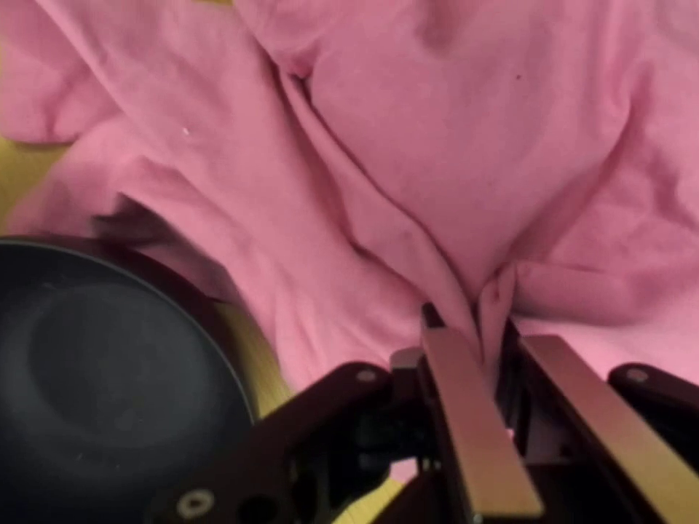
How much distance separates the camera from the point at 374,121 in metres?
0.168

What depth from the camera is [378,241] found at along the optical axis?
0.166 meters

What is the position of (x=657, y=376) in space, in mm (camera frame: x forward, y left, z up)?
(117, -69, -26)

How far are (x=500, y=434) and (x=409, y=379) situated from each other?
37mm

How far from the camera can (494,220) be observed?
0.159 meters

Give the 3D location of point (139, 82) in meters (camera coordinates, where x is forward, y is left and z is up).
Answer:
(0.196, 0.076, 0.065)

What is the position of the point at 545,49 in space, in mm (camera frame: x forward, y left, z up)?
(156, -58, 63)

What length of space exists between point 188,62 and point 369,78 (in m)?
0.072

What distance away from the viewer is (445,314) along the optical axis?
0.486ft

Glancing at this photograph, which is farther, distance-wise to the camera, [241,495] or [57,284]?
[57,284]

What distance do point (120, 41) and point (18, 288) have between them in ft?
0.446

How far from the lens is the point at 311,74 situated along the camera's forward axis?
18.1cm

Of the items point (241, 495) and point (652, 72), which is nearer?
point (241, 495)

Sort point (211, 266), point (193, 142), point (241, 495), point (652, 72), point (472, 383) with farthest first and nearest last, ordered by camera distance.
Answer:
point (211, 266) > point (193, 142) > point (652, 72) > point (472, 383) > point (241, 495)

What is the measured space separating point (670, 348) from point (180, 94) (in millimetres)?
183

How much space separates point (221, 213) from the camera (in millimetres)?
201

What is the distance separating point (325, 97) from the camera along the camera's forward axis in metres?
0.175

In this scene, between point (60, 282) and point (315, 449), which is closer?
point (315, 449)

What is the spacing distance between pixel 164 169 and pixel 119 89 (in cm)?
3.1

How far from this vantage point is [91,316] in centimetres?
27.5

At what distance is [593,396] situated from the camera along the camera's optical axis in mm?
103

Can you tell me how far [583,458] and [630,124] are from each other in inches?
4.16

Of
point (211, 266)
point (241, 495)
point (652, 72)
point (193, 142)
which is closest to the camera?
point (241, 495)
